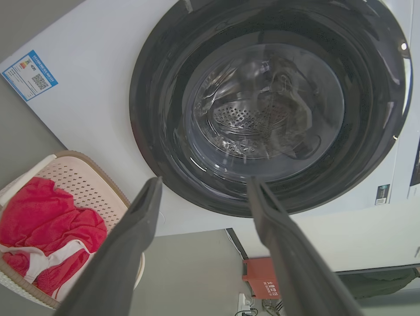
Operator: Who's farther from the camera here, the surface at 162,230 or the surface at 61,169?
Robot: surface at 162,230
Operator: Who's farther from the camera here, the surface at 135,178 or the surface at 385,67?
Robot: surface at 135,178
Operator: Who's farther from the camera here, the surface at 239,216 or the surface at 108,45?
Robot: surface at 239,216
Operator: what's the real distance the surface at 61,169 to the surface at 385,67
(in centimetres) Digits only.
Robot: 62.9
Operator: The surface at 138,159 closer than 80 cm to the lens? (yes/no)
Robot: Yes.
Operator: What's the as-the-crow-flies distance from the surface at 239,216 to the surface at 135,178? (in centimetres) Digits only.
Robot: 30.6
